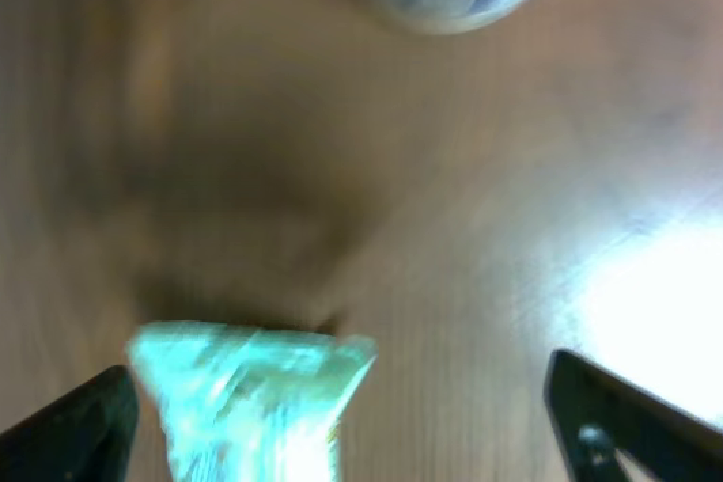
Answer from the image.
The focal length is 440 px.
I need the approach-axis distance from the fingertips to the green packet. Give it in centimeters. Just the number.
5.8
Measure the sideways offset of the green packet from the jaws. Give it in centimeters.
left by 3.2
